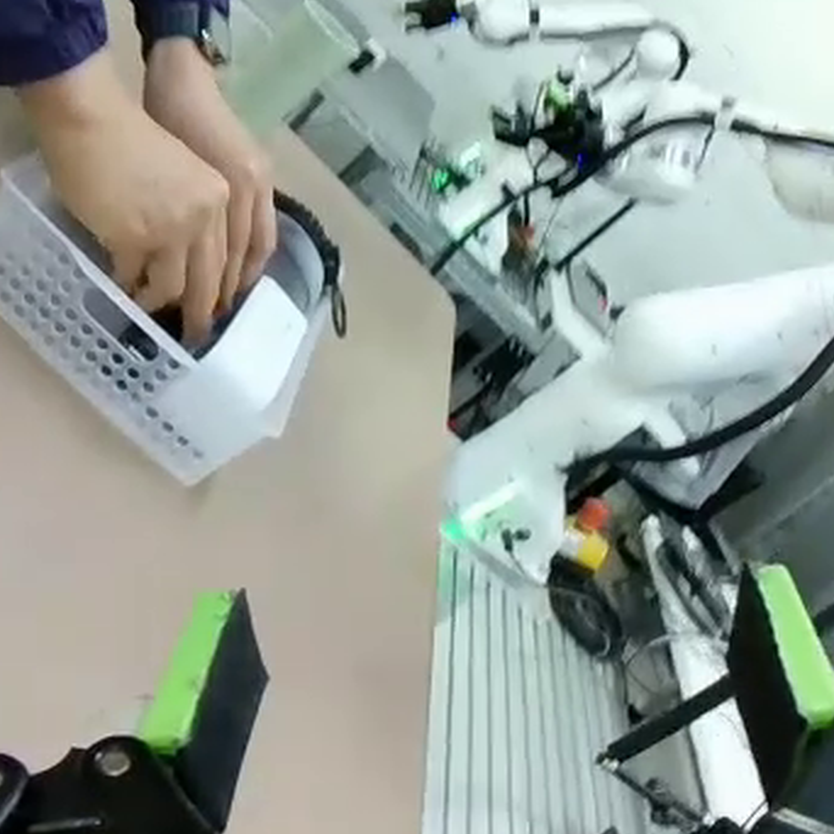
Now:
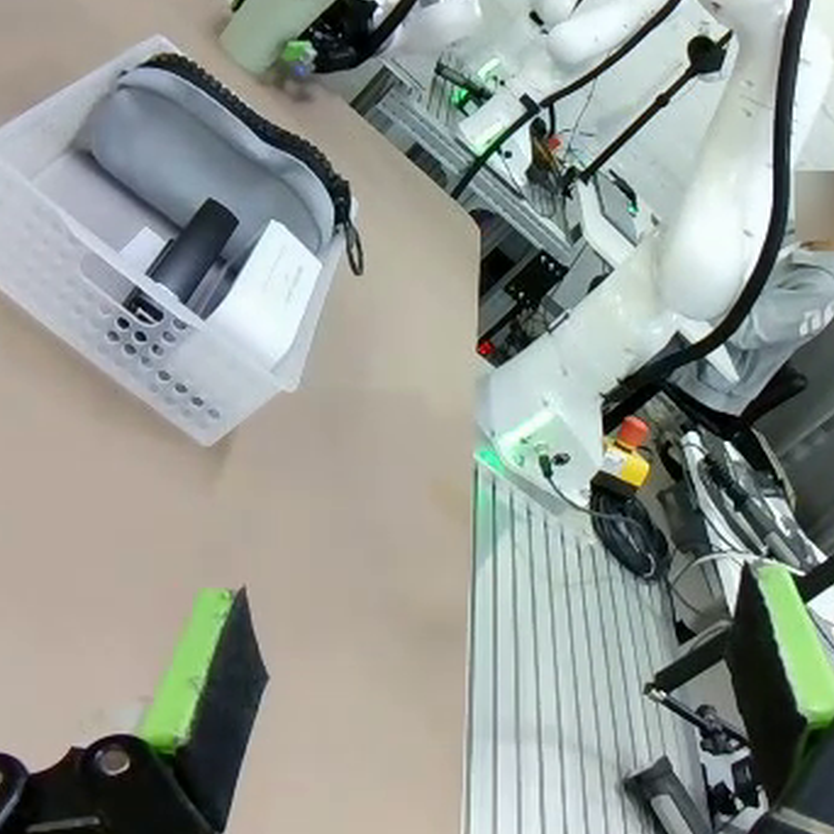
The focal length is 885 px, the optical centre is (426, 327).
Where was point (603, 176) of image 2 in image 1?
[575, 268]
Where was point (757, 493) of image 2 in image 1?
[713, 581]
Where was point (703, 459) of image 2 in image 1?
[662, 544]
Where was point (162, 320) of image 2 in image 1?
[155, 359]
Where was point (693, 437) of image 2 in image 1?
[653, 522]
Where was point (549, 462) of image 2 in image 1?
[511, 536]
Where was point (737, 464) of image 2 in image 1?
[695, 552]
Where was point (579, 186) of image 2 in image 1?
[551, 276]
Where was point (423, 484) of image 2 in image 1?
[391, 542]
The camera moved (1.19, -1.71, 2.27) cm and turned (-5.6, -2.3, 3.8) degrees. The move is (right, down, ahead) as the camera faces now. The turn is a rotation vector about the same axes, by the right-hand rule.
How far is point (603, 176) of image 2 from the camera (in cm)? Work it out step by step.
Match in image 1: (575, 268)
Lens distortion: small
Without the rotation = (575, 268) rotated by (5.6, 2.3, -3.8) degrees = (607, 168)
Disparity in y = 168 − 176 = -8 px, too small to triangulate
Depth by eye ≈ 284.2 cm
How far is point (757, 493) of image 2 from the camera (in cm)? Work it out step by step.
Match in image 1: (713, 581)
Lens distortion: too large to triangulate
Depth by eye ≈ 129.6 cm
